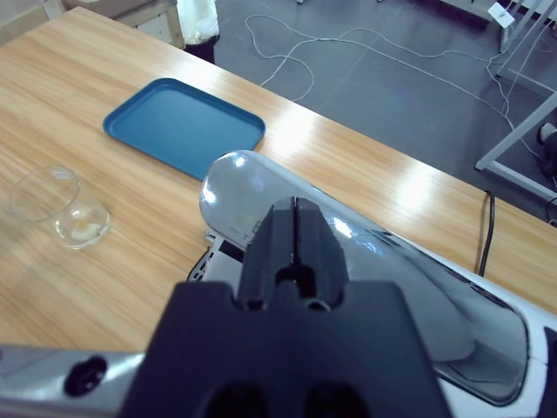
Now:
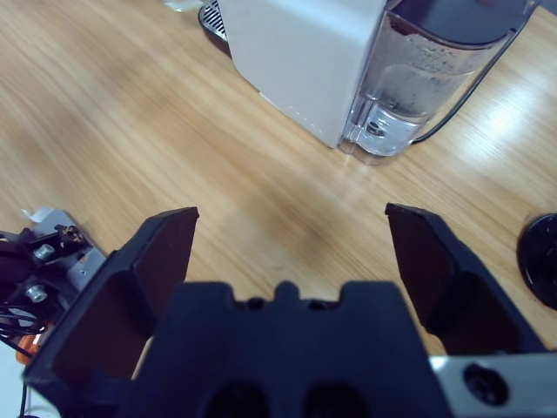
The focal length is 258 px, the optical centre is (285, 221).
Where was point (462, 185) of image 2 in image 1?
out of view
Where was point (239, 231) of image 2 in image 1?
out of view
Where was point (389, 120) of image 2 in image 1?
out of view
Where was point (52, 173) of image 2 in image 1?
out of view
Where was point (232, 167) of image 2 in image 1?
out of view
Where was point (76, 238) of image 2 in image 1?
out of view
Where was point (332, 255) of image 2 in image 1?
out of view
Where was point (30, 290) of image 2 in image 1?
out of view
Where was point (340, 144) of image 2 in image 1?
out of view
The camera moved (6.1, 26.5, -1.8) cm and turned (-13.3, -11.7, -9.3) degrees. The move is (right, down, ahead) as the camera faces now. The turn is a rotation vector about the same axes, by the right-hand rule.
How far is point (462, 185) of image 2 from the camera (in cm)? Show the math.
Match in image 1: out of view, so can't triangulate
Estimated depth ≈ 30.4 cm
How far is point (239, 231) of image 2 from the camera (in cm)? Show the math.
Match in image 1: out of view, so can't triangulate
Estimated depth ≈ 29.3 cm
